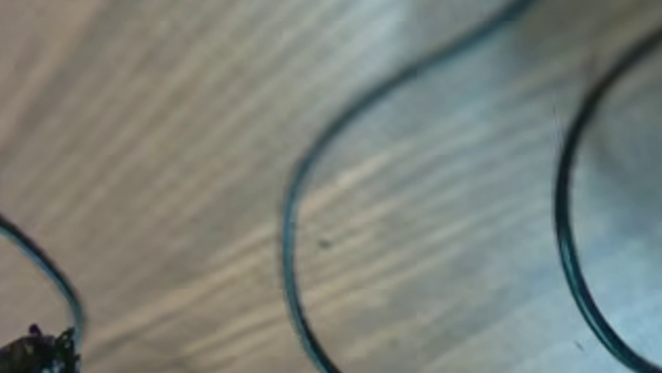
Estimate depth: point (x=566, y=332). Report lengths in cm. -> approx. 27.3 cm
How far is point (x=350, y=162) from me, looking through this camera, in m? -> approx. 0.272 m
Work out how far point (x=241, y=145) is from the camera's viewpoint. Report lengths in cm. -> approx. 28.4 cm
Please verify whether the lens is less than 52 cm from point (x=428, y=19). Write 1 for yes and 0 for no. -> 1
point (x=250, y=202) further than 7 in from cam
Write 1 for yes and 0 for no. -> 1
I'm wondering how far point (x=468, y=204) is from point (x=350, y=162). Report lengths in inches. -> approx. 1.9 in
